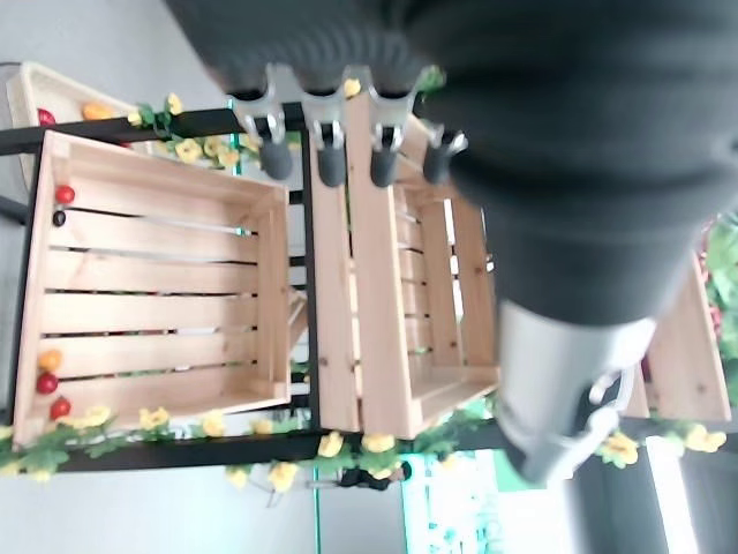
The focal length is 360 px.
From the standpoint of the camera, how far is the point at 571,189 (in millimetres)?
61

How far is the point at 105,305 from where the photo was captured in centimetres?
68.5

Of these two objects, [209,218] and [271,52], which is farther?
[209,218]

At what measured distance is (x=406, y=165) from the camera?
72.2 centimetres

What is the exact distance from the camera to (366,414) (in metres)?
0.455

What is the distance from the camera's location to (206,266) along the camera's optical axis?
0.820 m

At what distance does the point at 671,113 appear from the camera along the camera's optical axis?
50 millimetres

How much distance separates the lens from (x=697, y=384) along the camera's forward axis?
1.626ft

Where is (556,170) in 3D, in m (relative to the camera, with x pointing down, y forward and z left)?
(-0.021, 0.060, -0.030)

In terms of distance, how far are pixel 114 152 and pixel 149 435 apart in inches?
18.40

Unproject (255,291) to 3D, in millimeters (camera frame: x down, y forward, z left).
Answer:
(-15, 885, 299)

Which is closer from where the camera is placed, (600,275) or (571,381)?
(600,275)

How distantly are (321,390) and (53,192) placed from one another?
572 millimetres

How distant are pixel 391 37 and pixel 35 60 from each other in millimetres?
1515

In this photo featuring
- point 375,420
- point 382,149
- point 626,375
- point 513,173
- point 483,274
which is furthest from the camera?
point 483,274

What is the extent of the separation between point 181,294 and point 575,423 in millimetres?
829

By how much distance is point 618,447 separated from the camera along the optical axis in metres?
0.499

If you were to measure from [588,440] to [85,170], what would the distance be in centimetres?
85.1

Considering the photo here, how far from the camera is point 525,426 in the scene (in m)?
0.115

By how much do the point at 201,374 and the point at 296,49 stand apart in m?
0.812

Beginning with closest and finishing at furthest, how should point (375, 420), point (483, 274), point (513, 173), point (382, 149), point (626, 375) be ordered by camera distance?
point (513, 173), point (626, 375), point (382, 149), point (375, 420), point (483, 274)

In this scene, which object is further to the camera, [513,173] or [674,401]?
[674,401]

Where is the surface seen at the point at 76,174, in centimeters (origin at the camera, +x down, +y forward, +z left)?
(-22.9, 67.2, 55.9)
